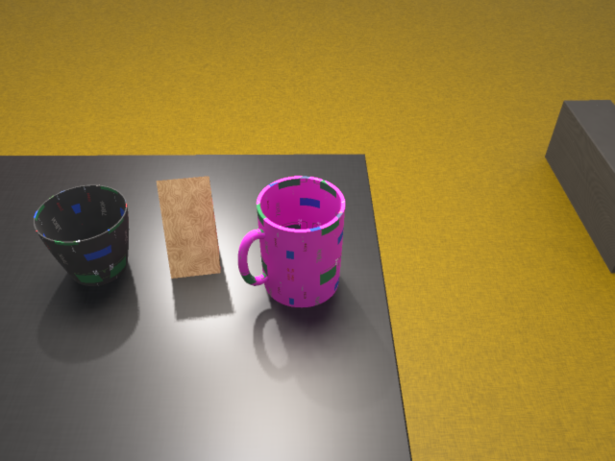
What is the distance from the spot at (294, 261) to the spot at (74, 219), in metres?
0.273
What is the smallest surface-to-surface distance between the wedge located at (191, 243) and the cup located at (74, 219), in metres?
0.035
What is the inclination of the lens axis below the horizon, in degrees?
42
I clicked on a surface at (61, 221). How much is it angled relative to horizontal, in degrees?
79
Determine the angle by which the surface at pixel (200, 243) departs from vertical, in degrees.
23
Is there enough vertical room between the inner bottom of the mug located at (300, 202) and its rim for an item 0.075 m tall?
Yes
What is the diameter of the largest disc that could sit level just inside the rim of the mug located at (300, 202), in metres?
0.082
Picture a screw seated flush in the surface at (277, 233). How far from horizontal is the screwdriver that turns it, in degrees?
0
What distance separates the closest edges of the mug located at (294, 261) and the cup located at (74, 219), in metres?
0.132
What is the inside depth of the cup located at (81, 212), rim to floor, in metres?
0.078
